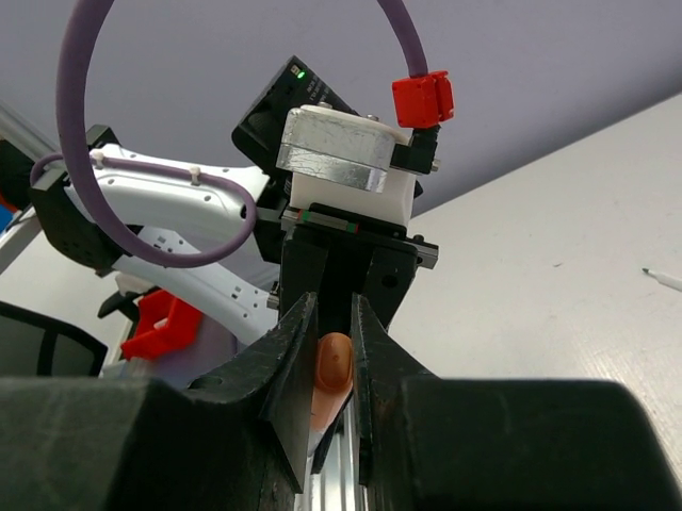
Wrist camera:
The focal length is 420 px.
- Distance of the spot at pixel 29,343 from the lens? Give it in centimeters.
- 131.1 cm
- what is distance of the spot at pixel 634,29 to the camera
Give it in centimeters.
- 61.2 cm
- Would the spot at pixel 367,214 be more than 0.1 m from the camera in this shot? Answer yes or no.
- Yes
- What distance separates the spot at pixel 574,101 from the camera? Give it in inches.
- 26.8 in
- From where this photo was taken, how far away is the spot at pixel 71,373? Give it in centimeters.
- 137.4 cm
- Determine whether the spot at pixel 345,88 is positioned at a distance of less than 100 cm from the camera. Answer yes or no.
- Yes
